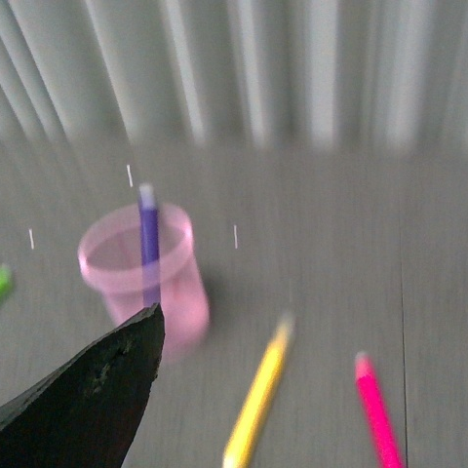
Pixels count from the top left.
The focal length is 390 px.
**How far is the pink cup near (108, 253) laterally from where the fingertips are?**
16 cm left

**Along the gripper's pointing direction, how far is the fingertip plane from the pink cup near (108, 253)?**
approx. 20 cm

**Would a 31 cm advance of the TCP along its approach vector fall short of the pink pen near (366, 380)? Answer yes or no.**
no

**left or right of the gripper, the pink pen near (366, 380)?**
right

**which way to nudge the arm for the purple pen near (149, 239), left or right**
left

